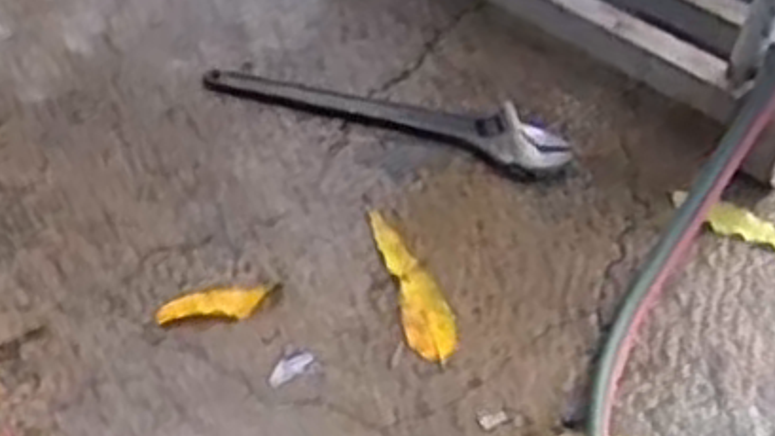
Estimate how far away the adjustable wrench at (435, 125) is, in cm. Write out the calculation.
Edge pixels: (209, 70), (567, 171)
Actual span across the view ≈ 39.1 cm
Span in the image = sqrt((567 - 209)^2 + (171 - 70)^2) = 372 px
Focal length ≈ 1240 px
Distance = focal length * actual span / span in the image = 1240 * 39.1 / 372 = 130.3 cm
